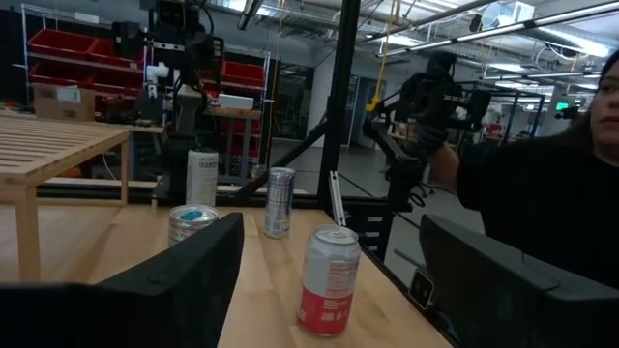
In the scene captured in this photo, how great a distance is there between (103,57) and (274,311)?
4.122 m

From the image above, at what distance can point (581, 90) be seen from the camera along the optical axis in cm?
429.8

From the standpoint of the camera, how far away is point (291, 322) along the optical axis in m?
0.396

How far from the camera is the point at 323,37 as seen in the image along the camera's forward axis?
515.4 centimetres

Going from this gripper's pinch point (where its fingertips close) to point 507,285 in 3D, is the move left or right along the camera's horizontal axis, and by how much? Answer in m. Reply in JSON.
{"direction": "right", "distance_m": 0.033}

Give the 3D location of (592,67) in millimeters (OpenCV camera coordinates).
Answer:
(3862, -1514, 4265)

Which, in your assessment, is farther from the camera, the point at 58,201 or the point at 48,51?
the point at 48,51

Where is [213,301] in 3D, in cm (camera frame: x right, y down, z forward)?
(-2.5, 3.2, 8.0)

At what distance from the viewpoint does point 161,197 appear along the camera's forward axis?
0.716 metres

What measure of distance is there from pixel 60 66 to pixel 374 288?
4408 mm

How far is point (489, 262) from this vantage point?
73mm

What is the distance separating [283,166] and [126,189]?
0.362 meters

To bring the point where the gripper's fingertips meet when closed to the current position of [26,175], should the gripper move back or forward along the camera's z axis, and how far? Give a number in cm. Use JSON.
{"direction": "forward", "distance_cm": 18.9}

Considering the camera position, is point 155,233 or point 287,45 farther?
point 287,45

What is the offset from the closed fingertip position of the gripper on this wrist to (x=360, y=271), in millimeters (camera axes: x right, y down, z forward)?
(75, 146, 440)

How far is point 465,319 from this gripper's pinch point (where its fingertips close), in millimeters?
45

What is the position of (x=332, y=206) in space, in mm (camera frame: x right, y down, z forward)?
(54, 76, 819)

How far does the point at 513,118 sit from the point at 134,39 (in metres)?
5.062

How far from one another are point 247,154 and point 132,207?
267.7cm

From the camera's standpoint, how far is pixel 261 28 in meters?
5.050

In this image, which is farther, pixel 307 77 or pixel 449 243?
pixel 307 77

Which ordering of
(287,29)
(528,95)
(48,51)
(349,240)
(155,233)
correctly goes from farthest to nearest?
(287,29), (528,95), (48,51), (155,233), (349,240)

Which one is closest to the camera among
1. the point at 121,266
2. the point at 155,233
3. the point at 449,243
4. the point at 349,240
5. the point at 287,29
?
the point at 449,243

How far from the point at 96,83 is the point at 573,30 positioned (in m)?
5.817

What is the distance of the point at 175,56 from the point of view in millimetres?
556

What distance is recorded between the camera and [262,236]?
0.637 m

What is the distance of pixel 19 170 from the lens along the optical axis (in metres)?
0.301
